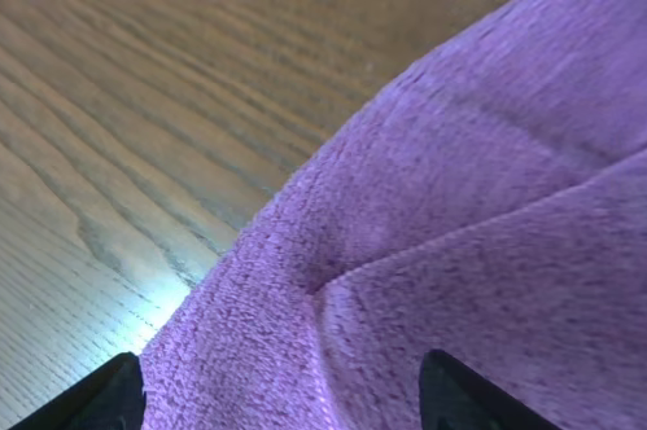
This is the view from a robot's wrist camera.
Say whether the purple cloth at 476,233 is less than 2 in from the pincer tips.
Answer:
No
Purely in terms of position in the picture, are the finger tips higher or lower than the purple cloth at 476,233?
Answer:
Lower
